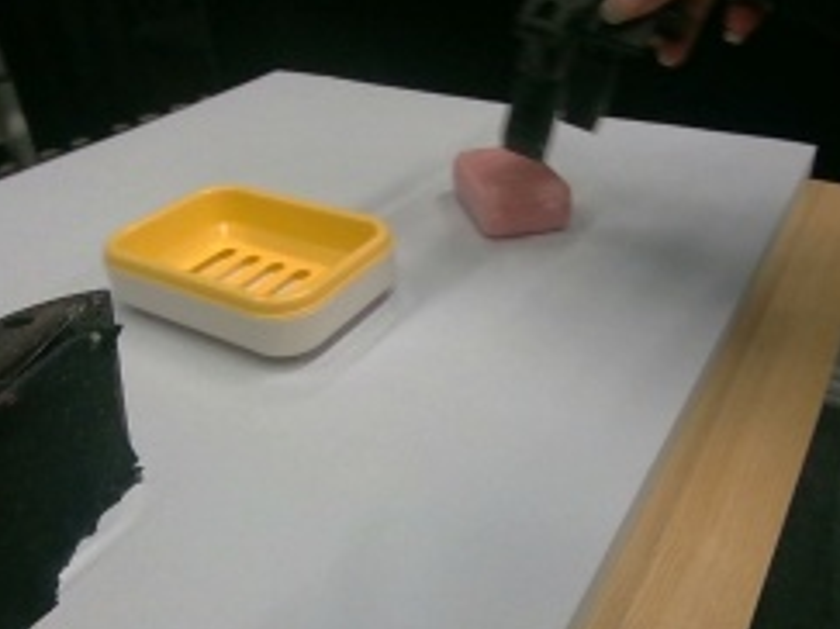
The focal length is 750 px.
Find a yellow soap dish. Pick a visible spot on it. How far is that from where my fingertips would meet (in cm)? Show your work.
Where the fingertips would meet: pixel (482, 347), depth ≈ 11.4 cm
Yellow soap dish: pixel (250, 264), depth ≈ 40.5 cm
Ahead = object depth - fingertip depth = 40.5 - 11.4 = 29.1 cm
Right of the fingertips ≈ -10.0 cm
Down from the fingertips ≈ -2.6 cm
Total distance = √(ahead² + right² + down²) = √(29.1² + (-10.0)² + (-2.6)²) = 30.9 cm
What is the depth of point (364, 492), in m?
0.27
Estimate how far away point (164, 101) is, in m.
2.21
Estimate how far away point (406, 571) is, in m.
0.24
